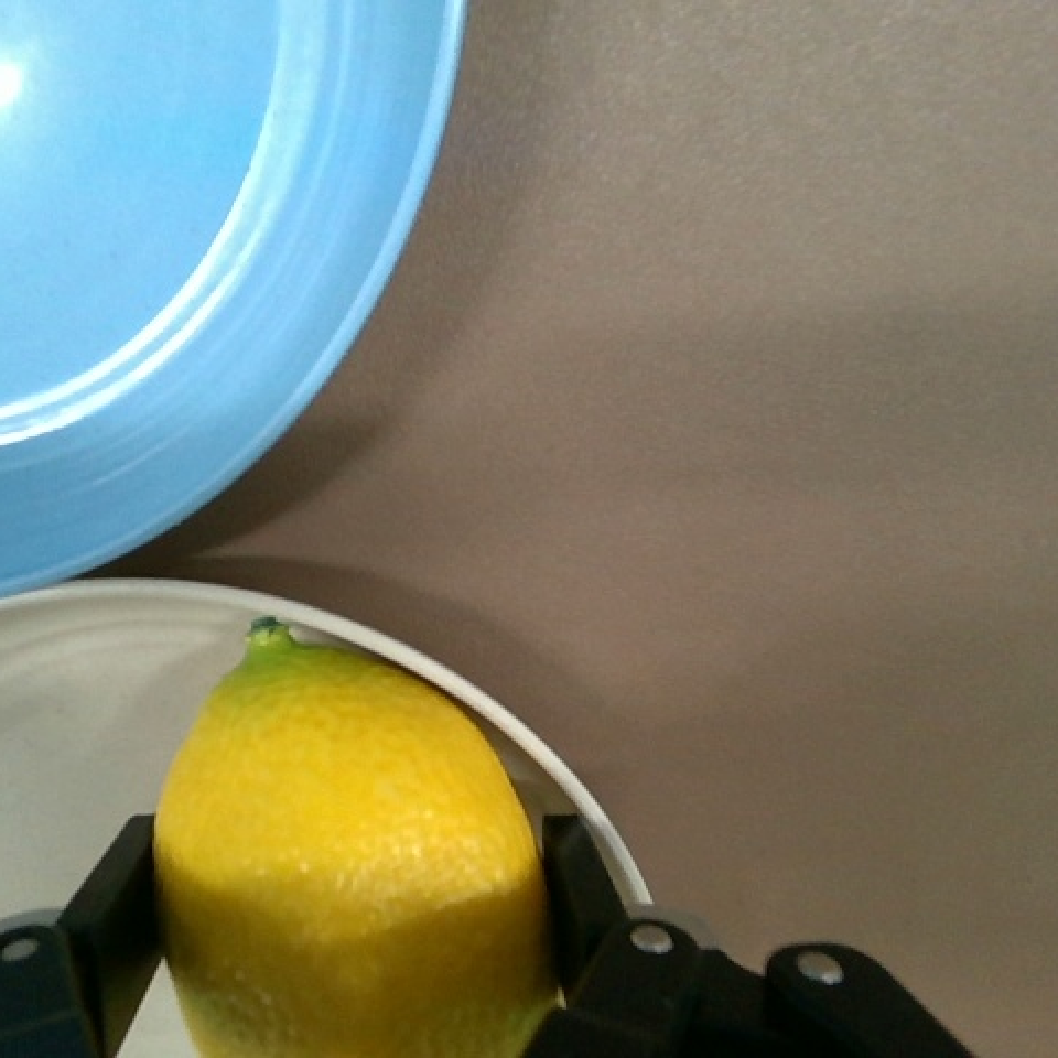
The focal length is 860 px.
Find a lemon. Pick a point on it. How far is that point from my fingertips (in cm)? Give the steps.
Where the fingertips would meet: at (359, 843), depth: about 16.4 cm
Lemon: at (353, 891), depth: about 11.8 cm
Ahead = object depth - fingertip depth = 11.8 - 16.4 = -4.6 cm
Right of the fingertips: about 0.2 cm
Down from the fingertips: about -1.0 cm
Total distance = sqrt(ahead^2 + right^2 + down^2) = sqrt((-4.6)^2 + 0.2^2 + (-1.0)^2) = 4.7 cm
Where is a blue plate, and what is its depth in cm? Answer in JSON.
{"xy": [45, 254], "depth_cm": 14.9}
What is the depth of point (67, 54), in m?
0.139
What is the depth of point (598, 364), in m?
0.151
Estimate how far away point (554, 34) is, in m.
0.136
